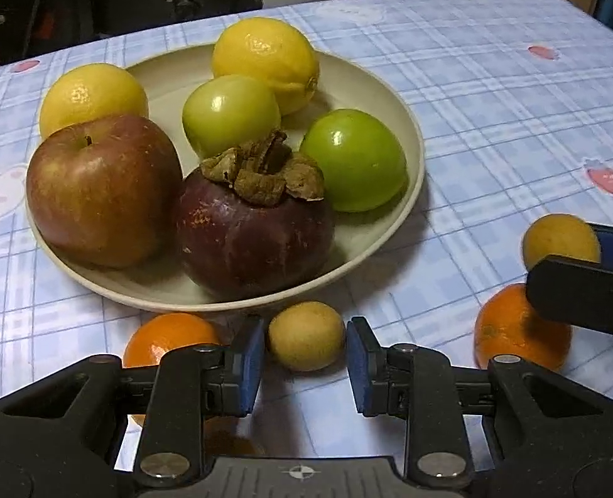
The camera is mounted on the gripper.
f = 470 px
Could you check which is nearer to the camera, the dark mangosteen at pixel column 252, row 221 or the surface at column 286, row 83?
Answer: Going with the dark mangosteen at pixel column 252, row 221.
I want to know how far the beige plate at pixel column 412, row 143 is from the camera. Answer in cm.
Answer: Close to 21.3 centimeters.
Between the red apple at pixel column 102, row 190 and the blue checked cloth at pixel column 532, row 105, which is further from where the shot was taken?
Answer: Farther: the blue checked cloth
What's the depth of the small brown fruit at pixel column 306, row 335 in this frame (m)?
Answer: 0.150 meters or so.
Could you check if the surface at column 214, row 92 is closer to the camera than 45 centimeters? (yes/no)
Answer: Yes
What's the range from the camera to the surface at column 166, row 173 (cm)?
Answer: Close to 16.6 centimeters.
